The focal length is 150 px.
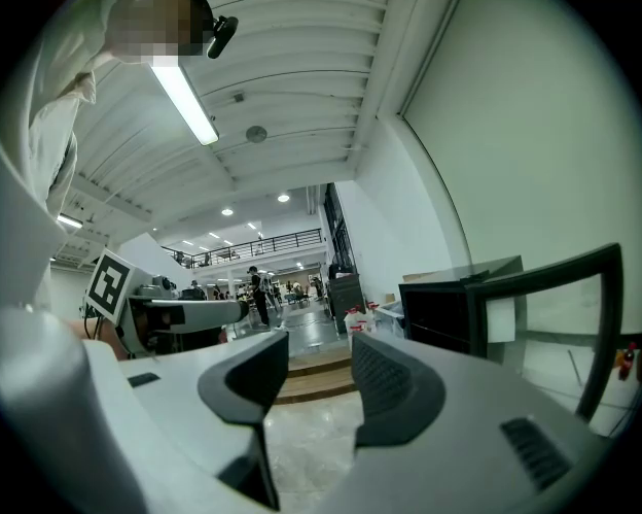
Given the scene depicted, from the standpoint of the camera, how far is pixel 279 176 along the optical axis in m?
2.150

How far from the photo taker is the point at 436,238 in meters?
1.034

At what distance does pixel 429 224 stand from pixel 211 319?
140.4cm

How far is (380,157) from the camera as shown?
4.963 feet

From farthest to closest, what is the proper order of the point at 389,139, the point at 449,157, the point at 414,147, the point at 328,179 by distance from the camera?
1. the point at 328,179
2. the point at 389,139
3. the point at 414,147
4. the point at 449,157

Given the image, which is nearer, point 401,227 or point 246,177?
point 401,227

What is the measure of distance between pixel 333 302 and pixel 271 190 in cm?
196.4

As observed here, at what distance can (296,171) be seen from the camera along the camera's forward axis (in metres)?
2.181

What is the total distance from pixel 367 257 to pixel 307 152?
1.875 metres

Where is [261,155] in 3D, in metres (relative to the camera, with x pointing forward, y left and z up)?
(1.749, 0.783, 1.349)

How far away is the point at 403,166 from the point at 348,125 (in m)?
1.008

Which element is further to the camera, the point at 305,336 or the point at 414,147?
the point at 305,336

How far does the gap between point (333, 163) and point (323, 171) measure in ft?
0.767

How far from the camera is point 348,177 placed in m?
2.296

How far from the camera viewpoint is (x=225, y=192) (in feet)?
6.673

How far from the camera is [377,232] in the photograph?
6.726 feet

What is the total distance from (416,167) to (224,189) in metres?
2.487

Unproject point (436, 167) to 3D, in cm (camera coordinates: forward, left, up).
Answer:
(103.1, -99.6, 76.3)

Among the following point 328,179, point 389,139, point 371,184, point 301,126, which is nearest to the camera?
point 389,139

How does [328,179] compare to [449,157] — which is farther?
[328,179]

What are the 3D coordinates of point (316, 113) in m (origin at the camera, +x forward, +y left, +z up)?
(1.343, 0.048, 1.587)

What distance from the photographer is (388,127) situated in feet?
3.901

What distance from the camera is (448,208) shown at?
3.252 feet
